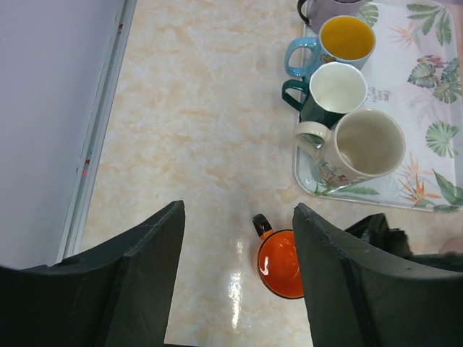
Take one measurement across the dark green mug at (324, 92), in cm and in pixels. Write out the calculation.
Physical size: about 10.2 cm
Endpoints: (300, 110), (357, 69)
Size in the image = sqrt((357 - 300)^2 + (110 - 69)^2) = 70 px
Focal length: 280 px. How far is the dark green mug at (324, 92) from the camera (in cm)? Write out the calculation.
Depth = focal length * physical size / size in the image = 280 * 10.2 / 70 = 40.8 cm
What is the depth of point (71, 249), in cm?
45.7
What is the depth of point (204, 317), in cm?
42.6
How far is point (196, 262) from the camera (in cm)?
44.6
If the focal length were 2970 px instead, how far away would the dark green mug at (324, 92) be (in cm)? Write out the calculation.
Depth = focal length * physical size / size in the image = 2970 * 10.2 / 70 = 432.8 cm
